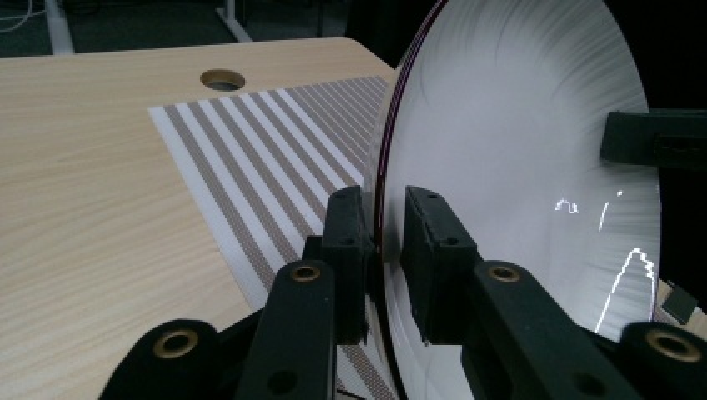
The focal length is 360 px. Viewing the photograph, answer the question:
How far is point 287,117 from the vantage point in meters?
0.393

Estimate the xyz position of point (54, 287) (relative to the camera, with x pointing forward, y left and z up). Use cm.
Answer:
(21.7, 18.1, -5.3)

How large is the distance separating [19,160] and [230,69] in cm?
23.2

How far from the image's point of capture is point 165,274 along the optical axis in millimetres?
239

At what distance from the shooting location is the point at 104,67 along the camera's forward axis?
0.379m

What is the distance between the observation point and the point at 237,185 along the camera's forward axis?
0.308 metres

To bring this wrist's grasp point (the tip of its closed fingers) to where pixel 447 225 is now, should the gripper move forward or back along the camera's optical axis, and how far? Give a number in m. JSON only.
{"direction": "back", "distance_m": 0.032}

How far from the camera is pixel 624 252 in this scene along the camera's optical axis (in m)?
0.172

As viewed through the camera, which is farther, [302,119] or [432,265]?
[302,119]

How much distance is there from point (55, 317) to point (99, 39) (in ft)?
5.979

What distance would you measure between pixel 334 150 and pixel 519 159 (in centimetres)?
23.2

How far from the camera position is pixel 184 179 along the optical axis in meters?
0.299

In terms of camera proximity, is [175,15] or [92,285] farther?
[175,15]

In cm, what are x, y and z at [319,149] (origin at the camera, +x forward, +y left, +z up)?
(36.8, 3.5, 5.2)

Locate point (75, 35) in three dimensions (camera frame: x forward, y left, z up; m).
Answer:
(1.536, 1.189, 0.704)

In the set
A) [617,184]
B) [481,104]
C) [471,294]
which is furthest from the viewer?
[617,184]

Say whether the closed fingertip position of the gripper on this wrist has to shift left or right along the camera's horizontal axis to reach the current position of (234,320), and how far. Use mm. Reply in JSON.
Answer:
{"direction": "left", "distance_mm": 85}

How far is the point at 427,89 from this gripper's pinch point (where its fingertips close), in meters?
0.045

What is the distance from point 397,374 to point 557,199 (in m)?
0.133

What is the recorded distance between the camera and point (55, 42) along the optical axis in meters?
1.387

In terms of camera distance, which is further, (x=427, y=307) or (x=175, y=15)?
(x=175, y=15)

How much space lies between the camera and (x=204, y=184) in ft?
0.984

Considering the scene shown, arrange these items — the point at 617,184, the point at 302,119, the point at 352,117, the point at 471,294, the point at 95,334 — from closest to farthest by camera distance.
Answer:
the point at 471,294 < the point at 617,184 < the point at 95,334 < the point at 302,119 < the point at 352,117

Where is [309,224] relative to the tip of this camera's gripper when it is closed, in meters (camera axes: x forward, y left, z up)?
(0.184, 0.046, -0.012)

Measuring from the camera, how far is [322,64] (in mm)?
500

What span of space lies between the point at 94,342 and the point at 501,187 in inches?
9.08

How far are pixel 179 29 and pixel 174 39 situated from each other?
0.119m
